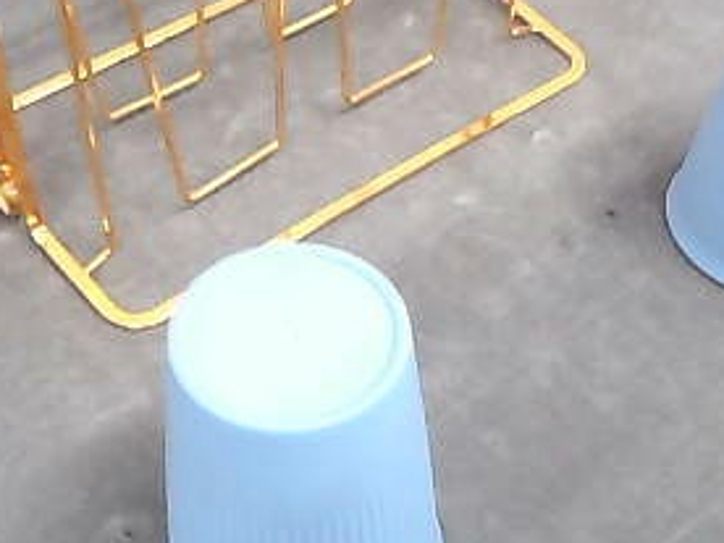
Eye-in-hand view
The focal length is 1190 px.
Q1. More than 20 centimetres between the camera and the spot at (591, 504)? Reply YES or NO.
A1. YES

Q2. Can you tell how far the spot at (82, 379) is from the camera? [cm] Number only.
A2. 40.6

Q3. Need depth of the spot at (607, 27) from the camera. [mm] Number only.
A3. 533

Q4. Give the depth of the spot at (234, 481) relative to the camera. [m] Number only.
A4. 0.279

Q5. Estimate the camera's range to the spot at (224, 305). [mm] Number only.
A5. 283

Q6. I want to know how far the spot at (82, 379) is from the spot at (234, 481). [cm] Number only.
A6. 14.3

